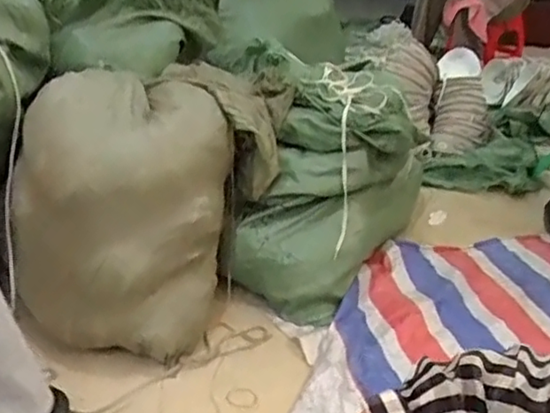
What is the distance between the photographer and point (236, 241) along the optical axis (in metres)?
1.273

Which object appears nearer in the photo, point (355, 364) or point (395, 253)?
point (355, 364)

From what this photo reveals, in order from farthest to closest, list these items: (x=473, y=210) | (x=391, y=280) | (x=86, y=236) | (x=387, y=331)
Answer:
(x=473, y=210)
(x=391, y=280)
(x=387, y=331)
(x=86, y=236)

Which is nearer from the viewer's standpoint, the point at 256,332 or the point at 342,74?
the point at 256,332

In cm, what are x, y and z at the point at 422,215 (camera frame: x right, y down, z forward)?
(36.4, 2.3, 155.5)

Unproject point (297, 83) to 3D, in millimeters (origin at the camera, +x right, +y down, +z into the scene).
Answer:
(49, -269, 1391)

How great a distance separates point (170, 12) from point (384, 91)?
60.5 centimetres

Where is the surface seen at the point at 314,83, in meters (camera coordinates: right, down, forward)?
(0.087, -0.266, 1.376)

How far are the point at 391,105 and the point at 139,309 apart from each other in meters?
0.634

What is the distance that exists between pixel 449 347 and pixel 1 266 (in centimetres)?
89.8

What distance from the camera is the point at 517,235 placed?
4.880 feet

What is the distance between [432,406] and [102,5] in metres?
1.292

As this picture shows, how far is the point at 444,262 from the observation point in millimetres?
1394

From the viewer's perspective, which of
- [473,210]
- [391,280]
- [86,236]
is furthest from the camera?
[473,210]

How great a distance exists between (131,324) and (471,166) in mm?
1017

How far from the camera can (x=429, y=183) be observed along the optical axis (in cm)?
167.2

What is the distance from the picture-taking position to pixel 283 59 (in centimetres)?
147.2

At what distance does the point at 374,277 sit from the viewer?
1342 mm

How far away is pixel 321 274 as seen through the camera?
1285 millimetres

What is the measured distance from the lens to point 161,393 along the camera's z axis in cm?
109.9

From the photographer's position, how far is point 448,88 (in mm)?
1742

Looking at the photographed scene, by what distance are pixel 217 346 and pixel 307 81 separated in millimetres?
599

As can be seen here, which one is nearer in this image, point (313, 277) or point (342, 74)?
point (313, 277)
